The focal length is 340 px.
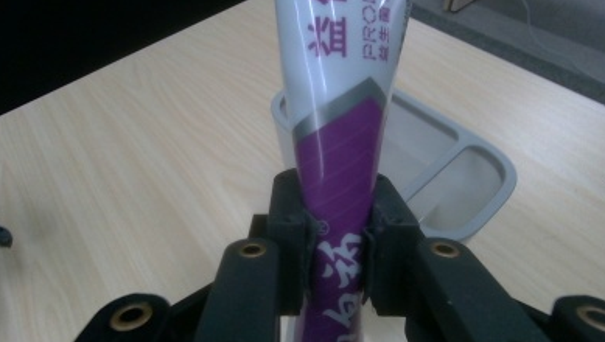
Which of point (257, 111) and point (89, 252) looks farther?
point (257, 111)

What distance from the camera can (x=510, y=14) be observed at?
158.4cm

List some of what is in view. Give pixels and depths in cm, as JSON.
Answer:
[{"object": "tube", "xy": [339, 196], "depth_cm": 8.0}, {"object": "grey box", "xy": [473, 179], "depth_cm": 20.9}]

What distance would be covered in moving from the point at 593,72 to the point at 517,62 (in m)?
0.268

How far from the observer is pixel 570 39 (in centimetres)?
145.4

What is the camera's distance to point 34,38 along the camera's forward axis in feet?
1.577

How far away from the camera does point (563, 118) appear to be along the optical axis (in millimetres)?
359

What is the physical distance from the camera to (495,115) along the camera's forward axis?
1.205 feet

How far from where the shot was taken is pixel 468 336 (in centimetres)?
5.0

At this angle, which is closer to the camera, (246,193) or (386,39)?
(386,39)

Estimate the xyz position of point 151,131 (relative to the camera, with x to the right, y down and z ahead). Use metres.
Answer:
(-0.173, -0.045, 0.384)

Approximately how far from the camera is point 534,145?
340mm

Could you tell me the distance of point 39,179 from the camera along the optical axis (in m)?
0.352

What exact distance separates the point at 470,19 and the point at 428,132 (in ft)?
5.483

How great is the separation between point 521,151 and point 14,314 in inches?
18.83

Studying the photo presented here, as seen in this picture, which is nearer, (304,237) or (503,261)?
(304,237)

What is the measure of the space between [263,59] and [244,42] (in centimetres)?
5.1

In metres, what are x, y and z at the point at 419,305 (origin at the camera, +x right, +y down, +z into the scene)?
(0.025, 0.029, 0.072)
